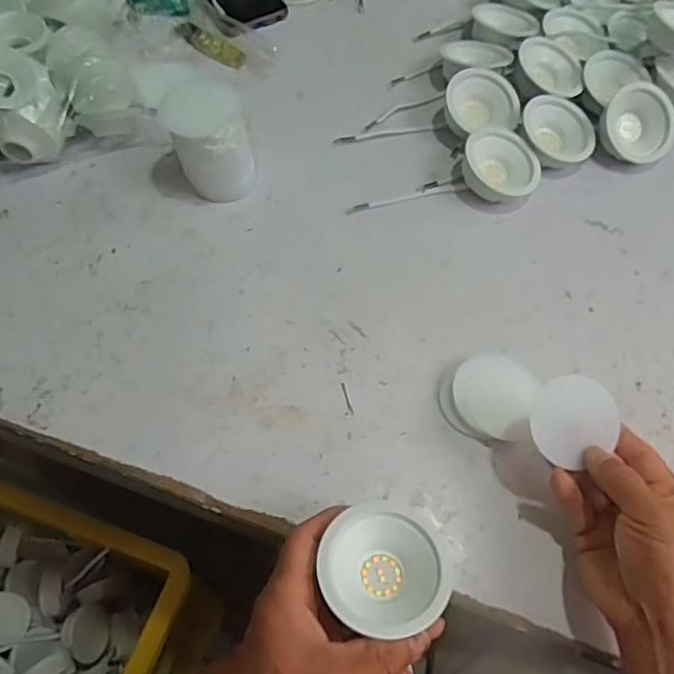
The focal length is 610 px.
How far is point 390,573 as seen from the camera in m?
0.342

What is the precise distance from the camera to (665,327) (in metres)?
0.491

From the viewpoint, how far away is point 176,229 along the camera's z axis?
518 millimetres

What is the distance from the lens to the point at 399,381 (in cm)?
45.6

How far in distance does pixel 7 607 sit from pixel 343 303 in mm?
650

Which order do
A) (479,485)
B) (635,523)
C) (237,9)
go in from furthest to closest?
(237,9), (479,485), (635,523)

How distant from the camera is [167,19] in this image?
0.618m

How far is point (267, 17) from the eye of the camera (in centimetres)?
63.9

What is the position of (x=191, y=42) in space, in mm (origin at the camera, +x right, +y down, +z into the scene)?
(-148, -299, 617)

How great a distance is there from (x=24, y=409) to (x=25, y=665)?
1.636 ft

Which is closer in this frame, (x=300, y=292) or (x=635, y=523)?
(x=635, y=523)

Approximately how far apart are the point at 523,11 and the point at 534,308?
1.142 ft

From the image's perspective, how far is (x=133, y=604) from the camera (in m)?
0.852

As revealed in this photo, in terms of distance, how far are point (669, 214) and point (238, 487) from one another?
0.446 m

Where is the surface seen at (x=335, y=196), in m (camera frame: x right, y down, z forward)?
(-0.001, -0.125, 0.540)

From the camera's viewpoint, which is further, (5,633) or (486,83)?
(5,633)

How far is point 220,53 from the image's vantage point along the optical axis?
2.023 ft

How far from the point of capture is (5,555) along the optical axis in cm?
80.4

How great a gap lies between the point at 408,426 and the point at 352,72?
0.381m

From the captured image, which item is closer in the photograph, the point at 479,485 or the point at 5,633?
the point at 479,485

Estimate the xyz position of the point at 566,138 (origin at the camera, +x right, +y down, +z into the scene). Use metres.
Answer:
(0.213, -0.184, 0.564)

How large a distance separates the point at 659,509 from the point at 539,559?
0.095 meters

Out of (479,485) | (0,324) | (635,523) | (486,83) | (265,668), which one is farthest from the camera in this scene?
(486,83)
